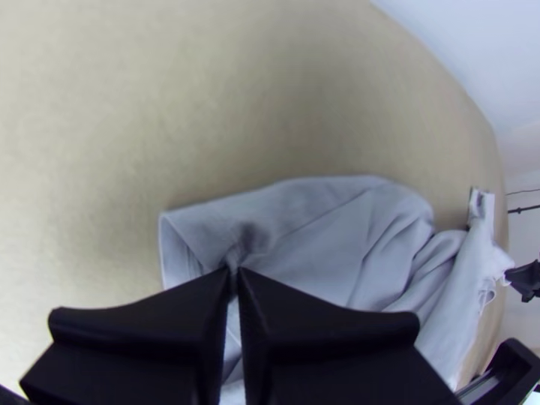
Operator: Distance of the spot at (214,10) from the lens? [centimetres] A rough figure will do.
Robot: 15
Operator: The spot at (40,291) is how far from the camera? [centimetres] A rough figure will do.
Robot: 8
Operator: Report the depth value at the spot at (324,71). [centimetres] A rough figure will do.
Robot: 19
Operator: What is the depth value of the spot at (38,100)? [centimetres] A rough figure will do.
Robot: 9
Operator: Depth-wise, how much farther is the spot at (419,34) than the spot at (37,286)? [centimetres] A rough figure will do.
Robot: 28
